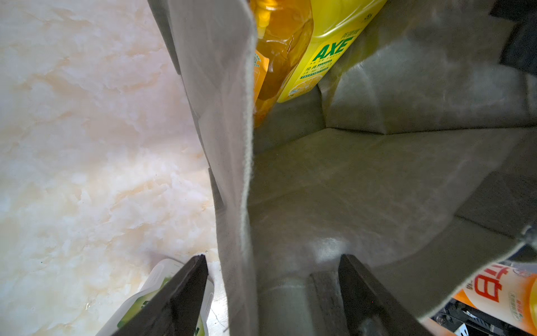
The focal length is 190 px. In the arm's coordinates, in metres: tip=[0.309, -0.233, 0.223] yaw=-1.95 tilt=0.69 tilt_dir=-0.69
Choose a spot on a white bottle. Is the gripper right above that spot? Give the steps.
White bottle: at (163, 272)
Going straight down, the gripper lands at: (238, 220)
Error right in the image: about -0.096 m
Error up in the image: about -0.056 m
Image right, in the arm's axes = (cos(yaw), sin(yaw)) = (cos(-1.95), sin(-1.95)) = (-0.370, -0.929)
Image up, in the arm's axes = (-sin(yaw), cos(yaw)) = (0.929, -0.370)
Move = error right * image right + error up * image up = -0.096 * (-0.370, -0.929) + (-0.056) * (0.929, -0.370) = (-0.017, 0.110) m
New position = tip + move = (0.309, -0.233) + (-0.017, 0.110) = (0.292, -0.123) m
Length of the move = sqrt((-0.017)^2 + 0.110^2) = 0.111 m
Lined up (within 0.02 m)? 0.111 >= 0.02, so no
